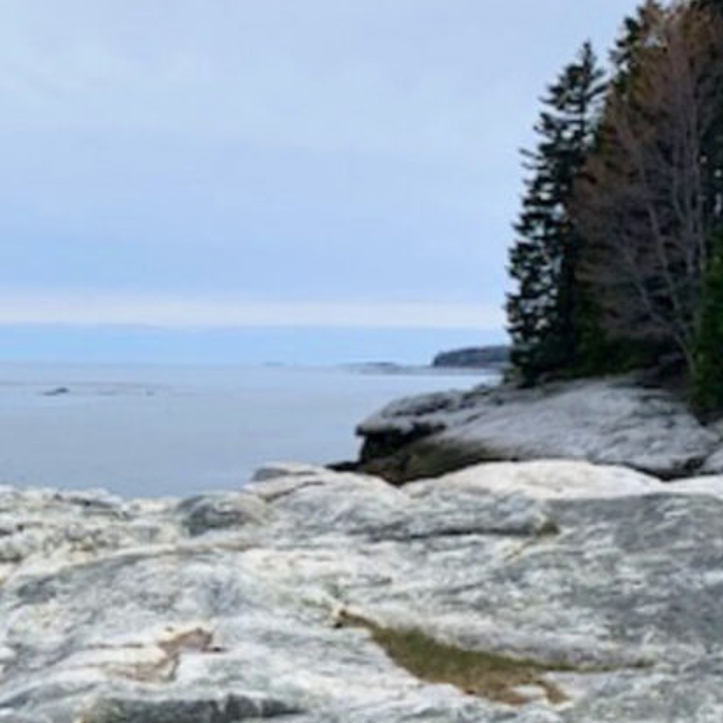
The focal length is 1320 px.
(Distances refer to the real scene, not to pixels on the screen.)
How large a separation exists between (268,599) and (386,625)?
5.12ft

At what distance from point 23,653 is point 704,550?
852cm

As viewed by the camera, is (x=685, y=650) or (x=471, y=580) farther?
(x=471, y=580)

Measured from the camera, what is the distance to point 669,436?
54.4m

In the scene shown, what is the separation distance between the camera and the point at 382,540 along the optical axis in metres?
19.8

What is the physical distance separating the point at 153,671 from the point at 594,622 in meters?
5.07

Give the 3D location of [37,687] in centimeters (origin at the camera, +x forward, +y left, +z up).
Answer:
(1224, 310, -313)

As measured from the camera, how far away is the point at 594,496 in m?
21.6

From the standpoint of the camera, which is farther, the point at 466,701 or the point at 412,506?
the point at 412,506

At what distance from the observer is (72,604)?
1666cm

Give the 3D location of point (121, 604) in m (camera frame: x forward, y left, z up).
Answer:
(16.14, 2.98, -3.04)

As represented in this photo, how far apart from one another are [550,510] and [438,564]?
2876 mm

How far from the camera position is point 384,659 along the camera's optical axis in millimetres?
14195

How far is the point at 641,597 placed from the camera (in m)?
15.7

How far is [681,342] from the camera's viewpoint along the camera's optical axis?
6606 centimetres

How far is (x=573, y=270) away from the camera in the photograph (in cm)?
8089

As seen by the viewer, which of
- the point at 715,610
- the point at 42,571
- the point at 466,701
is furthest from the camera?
the point at 42,571

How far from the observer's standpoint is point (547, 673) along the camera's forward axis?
13.8m

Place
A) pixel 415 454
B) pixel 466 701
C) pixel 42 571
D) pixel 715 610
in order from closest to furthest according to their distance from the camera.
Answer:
pixel 466 701
pixel 715 610
pixel 42 571
pixel 415 454

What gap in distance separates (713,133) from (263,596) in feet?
196

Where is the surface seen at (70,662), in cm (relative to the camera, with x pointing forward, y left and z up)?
(1342, 304, -316)

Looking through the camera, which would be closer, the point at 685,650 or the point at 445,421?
the point at 685,650

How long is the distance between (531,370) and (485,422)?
17.5 meters
